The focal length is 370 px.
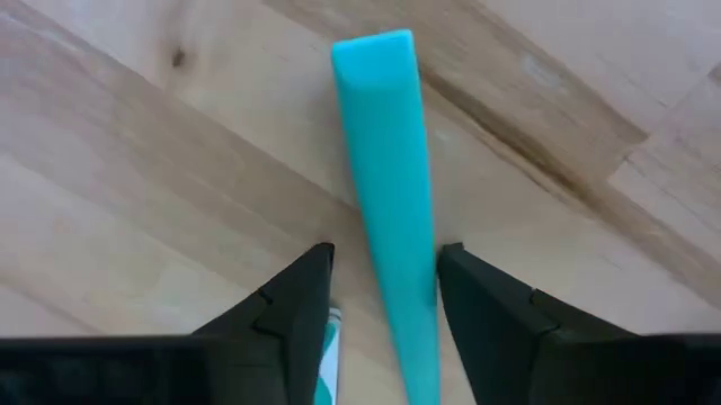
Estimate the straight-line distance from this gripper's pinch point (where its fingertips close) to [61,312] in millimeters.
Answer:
114

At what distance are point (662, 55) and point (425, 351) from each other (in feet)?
0.32

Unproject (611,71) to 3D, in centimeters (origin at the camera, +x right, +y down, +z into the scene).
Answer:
(5.7, -3.0, 8.3)

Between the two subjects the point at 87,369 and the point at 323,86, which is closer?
the point at 87,369

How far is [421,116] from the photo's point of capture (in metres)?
0.08

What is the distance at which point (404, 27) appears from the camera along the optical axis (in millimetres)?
83

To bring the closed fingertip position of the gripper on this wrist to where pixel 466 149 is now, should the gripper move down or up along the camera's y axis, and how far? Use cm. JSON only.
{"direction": "up", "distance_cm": 3.2}

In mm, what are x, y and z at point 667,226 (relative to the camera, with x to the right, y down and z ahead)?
(82, 6, 96)

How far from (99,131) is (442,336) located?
0.12 meters

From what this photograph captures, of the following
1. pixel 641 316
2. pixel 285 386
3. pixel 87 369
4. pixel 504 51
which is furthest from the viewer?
pixel 641 316

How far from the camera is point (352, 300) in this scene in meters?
0.11

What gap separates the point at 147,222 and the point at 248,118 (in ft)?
0.15

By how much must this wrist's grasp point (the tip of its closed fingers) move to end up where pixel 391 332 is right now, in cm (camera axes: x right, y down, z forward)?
(0.0, 2.3, 0.8)

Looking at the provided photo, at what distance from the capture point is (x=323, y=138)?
93mm

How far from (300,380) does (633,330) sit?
4.01 inches

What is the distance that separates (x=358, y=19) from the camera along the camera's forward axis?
0.08 meters

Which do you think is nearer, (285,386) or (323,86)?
(285,386)

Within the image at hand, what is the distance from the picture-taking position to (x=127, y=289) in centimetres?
11.7

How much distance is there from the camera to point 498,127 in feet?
0.29

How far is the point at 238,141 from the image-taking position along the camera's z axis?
95 mm

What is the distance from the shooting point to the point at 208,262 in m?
0.11

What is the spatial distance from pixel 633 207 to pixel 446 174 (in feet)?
0.16

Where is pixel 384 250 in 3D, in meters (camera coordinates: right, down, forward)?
(0.007, 0.013, 0.096)

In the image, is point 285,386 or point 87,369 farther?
point 285,386

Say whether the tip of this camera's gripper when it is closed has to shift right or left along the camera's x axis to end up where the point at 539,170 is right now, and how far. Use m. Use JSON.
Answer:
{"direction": "right", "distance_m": 0.035}

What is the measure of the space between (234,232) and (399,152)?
0.05 metres

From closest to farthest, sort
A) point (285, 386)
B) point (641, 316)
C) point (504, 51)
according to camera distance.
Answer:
point (285, 386) → point (504, 51) → point (641, 316)
